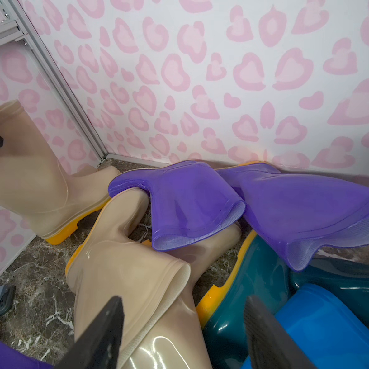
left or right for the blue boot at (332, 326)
For the blue boot at (332, 326), it's right.

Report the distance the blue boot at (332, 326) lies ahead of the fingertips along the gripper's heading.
About 3.5 inches along the axis.

